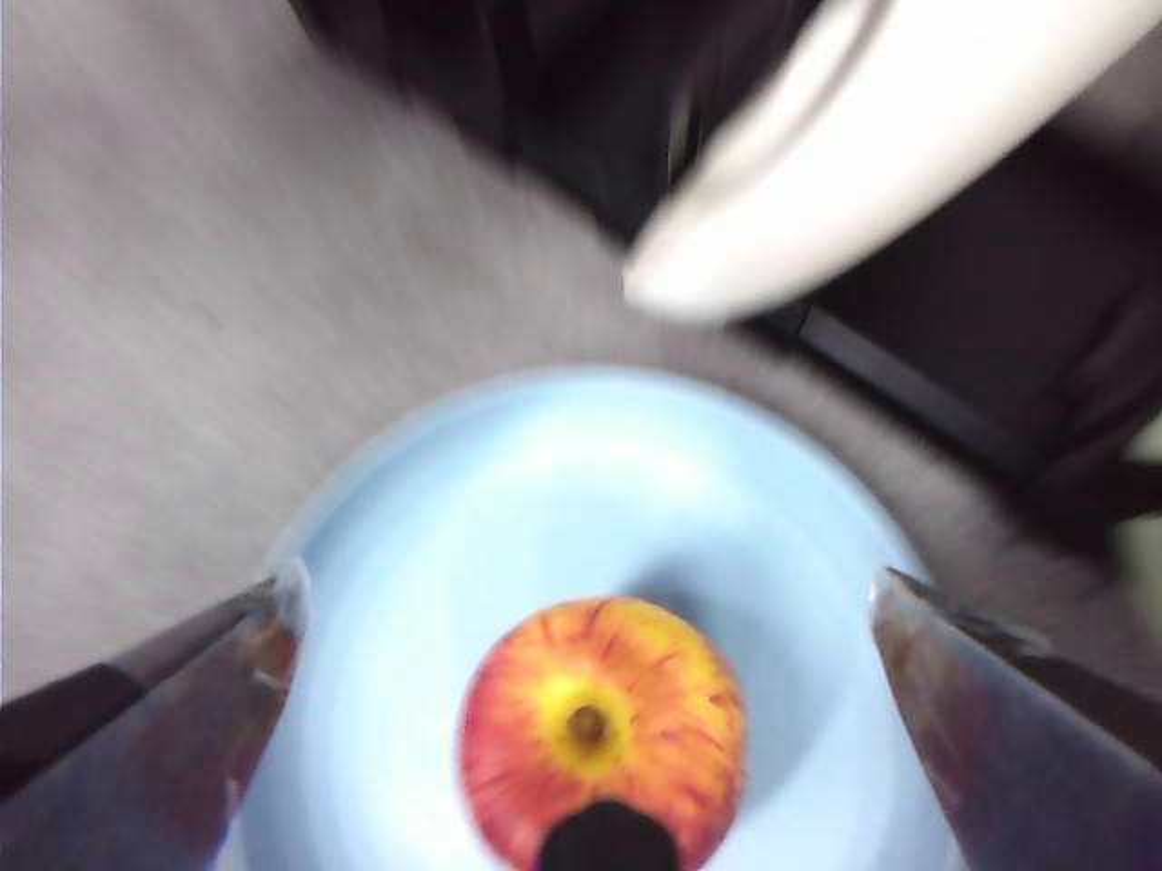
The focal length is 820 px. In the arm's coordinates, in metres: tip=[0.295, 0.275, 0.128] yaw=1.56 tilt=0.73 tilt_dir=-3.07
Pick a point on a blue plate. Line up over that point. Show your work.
Blue plate: pixel (538, 490)
Spot straight below the gripper: (609, 628)
Gap right in the image ≈ -0.026 m
Gap up in the image ≈ 0.049 m
Image right, in the arm's axes = (cos(yaw), sin(yaw)) = (cos(1.56), sin(1.56)) = (0.011, 1.000)
Image up, in the arm's axes = (-sin(yaw), cos(yaw)) = (-1.000, 0.011)
Move = gap right × image right + gap up × image up = -0.026 × (0.011, 1.000) + 0.049 × (-1.000, 0.011) = (-0.049, -0.025) m
Goal = tip + move = (0.295, 0.275) + (-0.049, -0.025) = (0.246, 0.250) m
Length of the move = √((-0.049)² + (-0.025)²) = 0.055 m
Lined up already (within 0.02 m)? 0.055 ≥ 0.02, so no
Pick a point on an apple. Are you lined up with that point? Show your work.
Apple: pixel (603, 703)
Spot straight below the gripper: (609, 628)
Gap right in the image ≈ -0.002 m
Gap up in the image ≈ -0.016 m
Image right, in the arm's axes = (cos(yaw), sin(yaw)) = (cos(1.56), sin(1.56)) = (0.011, 1.000)
Image up, in the arm's axes = (-sin(yaw), cos(yaw)) = (-1.000, 0.011)
Move = gap right × image right + gap up × image up = -0.002 × (0.011, 1.000) + (-0.016) × (-1.000, 0.011) = (0.016, -0.002) m
Goal = tip + move = (0.295, 0.275) + (0.016, -0.002) = (0.311, 0.273) m
Length of the move = √(0.016² + (-0.002)²) = 0.016 m
Lined up (within 0.02 m)? 0.016 < 0.02, so yes
